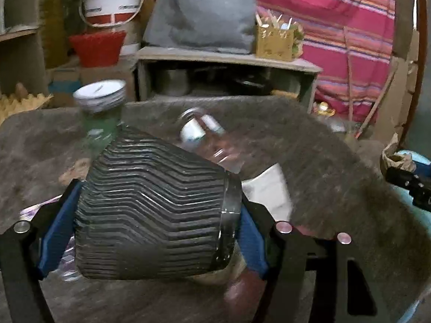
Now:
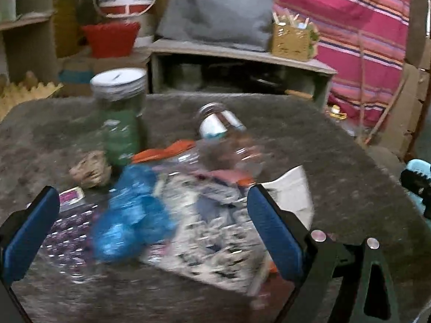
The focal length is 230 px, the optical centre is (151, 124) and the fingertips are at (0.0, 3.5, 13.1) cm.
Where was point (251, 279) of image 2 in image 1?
[229, 272]
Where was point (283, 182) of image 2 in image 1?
[261, 180]
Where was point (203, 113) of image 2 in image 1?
[184, 119]
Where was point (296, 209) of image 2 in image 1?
[274, 206]
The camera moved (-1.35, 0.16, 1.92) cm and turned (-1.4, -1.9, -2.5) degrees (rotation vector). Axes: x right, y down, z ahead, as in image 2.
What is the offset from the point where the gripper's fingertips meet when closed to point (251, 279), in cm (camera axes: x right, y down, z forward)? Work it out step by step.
In image 1: (229, 272)
Lens distortion: too large to triangulate
Depth ≈ 14.6 cm
Right of the camera ≈ 8.3 cm
Down from the camera ≈ 13.0 cm
From the fingertips = (right, down, depth) - fingertips = (8.3, 13.0, 14.6) - (0.0, 3.5, 13.1) = (8.3, 9.5, 1.5) cm
Between the fingers? no
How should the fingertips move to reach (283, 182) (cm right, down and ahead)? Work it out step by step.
In image 1: (261, 180)
Lens distortion: too large to triangulate
Depth ≈ 21.7 cm
Right of the camera ≈ 14.5 cm
Down from the camera ≈ 6.4 cm
From the fingertips = (right, down, depth) - fingertips = (14.5, 6.4, 21.7) - (0.0, 3.5, 13.1) = (14.5, 2.9, 8.6) cm
Between the fingers? no
